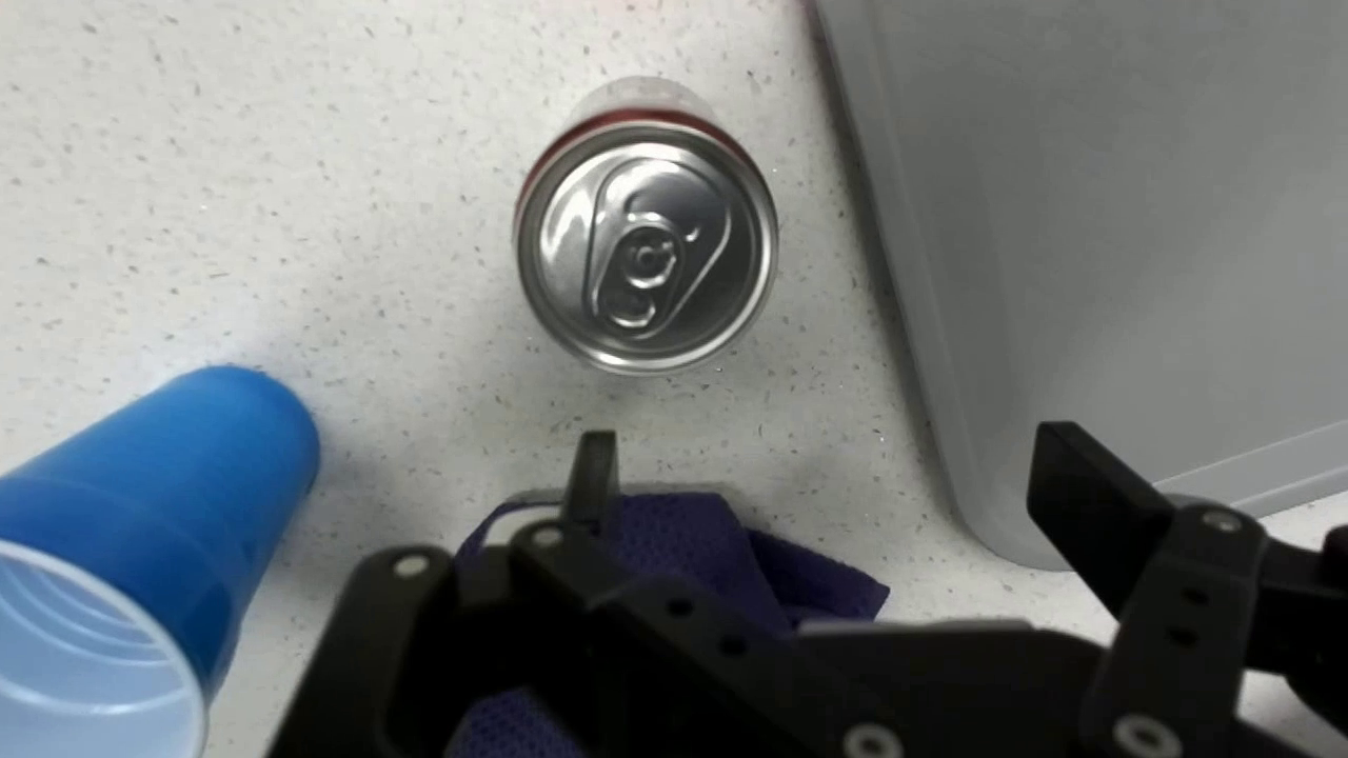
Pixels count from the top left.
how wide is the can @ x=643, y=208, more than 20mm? Yes.
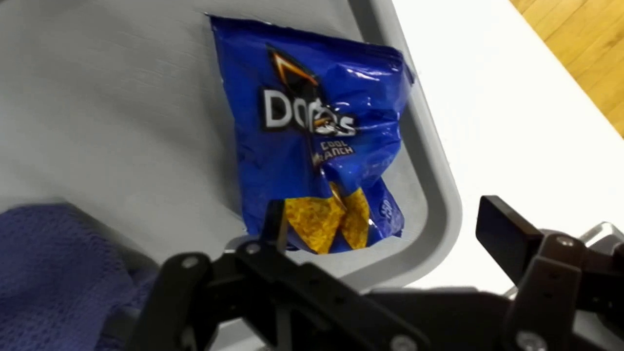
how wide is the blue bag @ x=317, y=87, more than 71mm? Yes.
